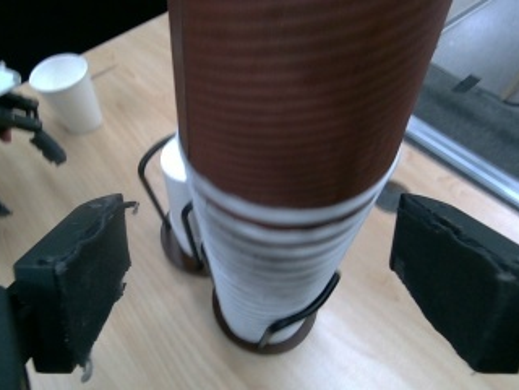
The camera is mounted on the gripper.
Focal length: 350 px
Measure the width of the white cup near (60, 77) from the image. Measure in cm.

6.3

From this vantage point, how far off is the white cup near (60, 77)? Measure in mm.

495

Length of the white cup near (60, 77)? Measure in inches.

4.2

